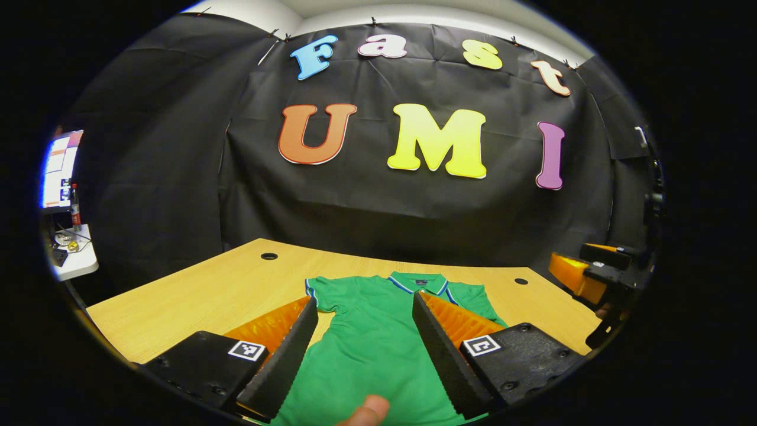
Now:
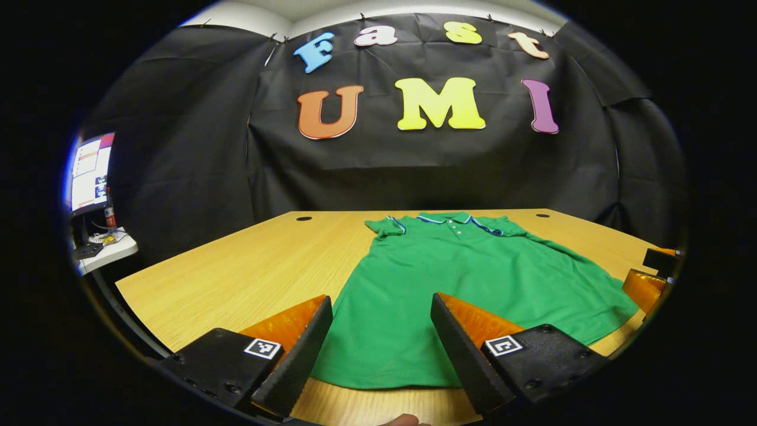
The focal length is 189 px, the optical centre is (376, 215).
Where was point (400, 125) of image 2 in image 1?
[390, 162]
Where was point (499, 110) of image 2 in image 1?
[505, 157]
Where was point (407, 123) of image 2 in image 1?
[399, 161]
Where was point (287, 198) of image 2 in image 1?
[257, 221]
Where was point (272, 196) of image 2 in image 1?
[242, 215]
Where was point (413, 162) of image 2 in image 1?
[395, 208]
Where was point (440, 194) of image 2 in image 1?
[419, 245]
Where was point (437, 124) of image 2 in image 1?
[433, 167]
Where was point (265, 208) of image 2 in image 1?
[234, 227]
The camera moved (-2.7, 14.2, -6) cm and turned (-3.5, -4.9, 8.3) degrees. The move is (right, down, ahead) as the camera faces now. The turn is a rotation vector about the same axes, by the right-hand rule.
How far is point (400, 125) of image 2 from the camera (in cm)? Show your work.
Same point in image 1: (390, 162)
Lens distortion: too large to triangulate
Depth by eye ≈ 62.8 cm
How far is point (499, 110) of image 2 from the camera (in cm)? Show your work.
Same point in image 1: (505, 157)
Lens distortion: too large to triangulate
Depth by eye ≈ 53.2 cm
